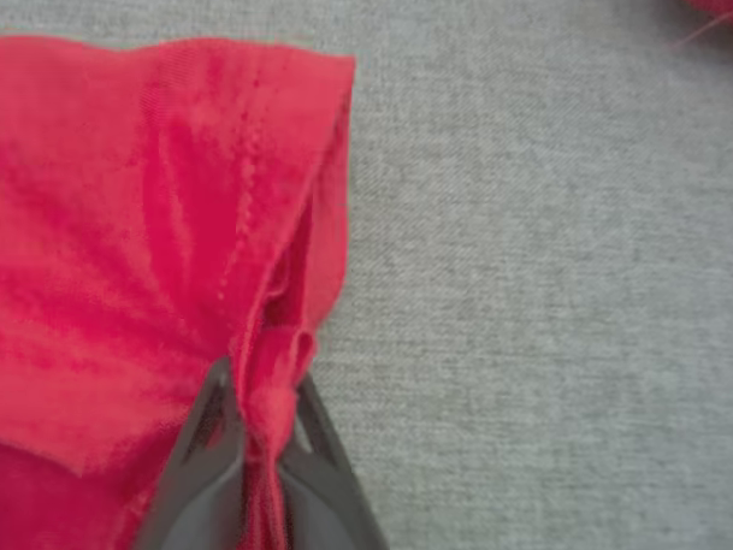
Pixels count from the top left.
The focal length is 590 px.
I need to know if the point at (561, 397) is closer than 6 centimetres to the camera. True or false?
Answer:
False.
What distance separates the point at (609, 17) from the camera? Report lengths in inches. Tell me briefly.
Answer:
The distance from the camera to the point at (609, 17) is 6.7 inches.
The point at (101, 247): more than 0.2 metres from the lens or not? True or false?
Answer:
False.
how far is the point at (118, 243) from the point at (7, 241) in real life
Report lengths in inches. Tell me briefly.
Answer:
Between the point at (7, 241) and the point at (118, 243), the distance is 0.8 inches.
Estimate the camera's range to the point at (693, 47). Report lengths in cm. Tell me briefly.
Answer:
The z-distance from the camera to the point at (693, 47) is 17.3 centimetres.
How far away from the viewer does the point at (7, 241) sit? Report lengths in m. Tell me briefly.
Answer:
From the lens, the point at (7, 241) is about 0.098 metres away.
